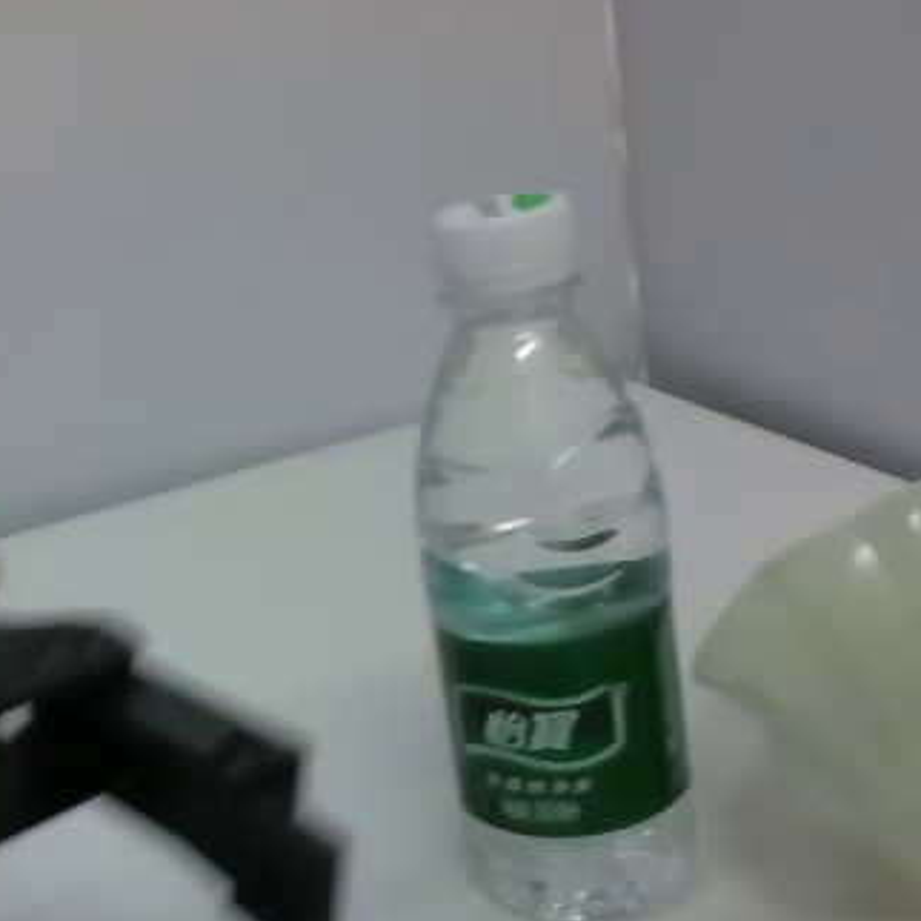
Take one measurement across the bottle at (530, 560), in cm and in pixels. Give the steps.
Actual span ≈ 5.7 cm
Edges: (424, 570), (666, 548)
Span in pixels = √((666 − 424)² + (570 − 548)²) = 243 px
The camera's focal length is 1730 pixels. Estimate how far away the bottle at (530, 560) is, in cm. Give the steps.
Depth = focal length × actual span / span in pixels = 1730 × 5.7 / 243 = 40.6 cm
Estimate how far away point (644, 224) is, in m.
0.832
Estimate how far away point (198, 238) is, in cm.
79.1
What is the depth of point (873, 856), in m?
0.445
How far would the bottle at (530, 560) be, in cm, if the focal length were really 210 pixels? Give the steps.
Depth = focal length × actual span / span in pixels = 210 × 5.7 / 243 = 4.9 cm
